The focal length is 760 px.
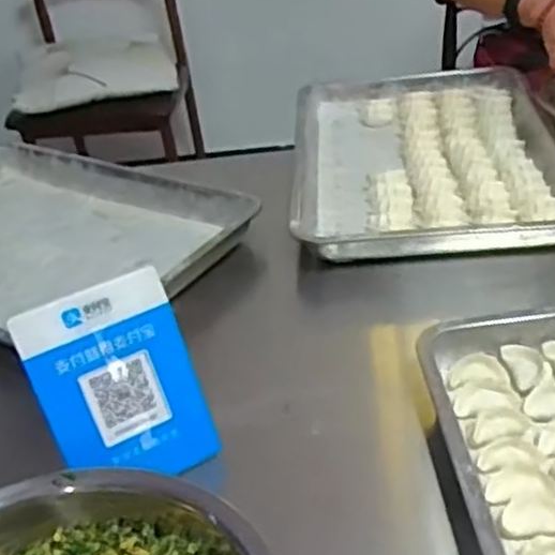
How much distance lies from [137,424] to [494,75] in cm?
87.1

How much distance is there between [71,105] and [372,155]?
1157 mm

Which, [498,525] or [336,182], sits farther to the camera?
[336,182]

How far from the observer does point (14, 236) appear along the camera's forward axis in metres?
1.05

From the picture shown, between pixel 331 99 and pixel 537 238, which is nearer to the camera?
pixel 537 238

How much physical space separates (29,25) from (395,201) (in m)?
1.95

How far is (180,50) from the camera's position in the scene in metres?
2.32

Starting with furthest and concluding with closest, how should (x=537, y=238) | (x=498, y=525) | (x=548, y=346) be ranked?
(x=537, y=238), (x=548, y=346), (x=498, y=525)

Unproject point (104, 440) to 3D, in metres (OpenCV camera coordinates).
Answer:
(-0.138, 0.130, 0.603)

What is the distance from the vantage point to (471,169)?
99.1 cm

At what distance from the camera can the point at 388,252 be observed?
33.48 inches

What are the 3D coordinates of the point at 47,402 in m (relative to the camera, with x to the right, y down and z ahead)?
(-0.178, 0.097, 0.590)

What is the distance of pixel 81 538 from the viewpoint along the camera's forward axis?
53.1 cm

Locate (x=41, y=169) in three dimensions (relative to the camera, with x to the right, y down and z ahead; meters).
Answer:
(-0.345, -0.156, 1.140)

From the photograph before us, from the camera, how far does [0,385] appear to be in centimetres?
75.8

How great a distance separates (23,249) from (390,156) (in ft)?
1.73

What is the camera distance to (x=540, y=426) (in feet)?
1.99

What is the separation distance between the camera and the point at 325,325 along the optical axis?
90.8 centimetres

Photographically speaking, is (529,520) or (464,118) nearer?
(529,520)

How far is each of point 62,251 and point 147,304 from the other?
1.396ft

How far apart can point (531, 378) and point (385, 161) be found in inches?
20.39

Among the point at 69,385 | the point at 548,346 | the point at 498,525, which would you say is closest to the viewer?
the point at 498,525

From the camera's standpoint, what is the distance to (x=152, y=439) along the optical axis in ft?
2.04
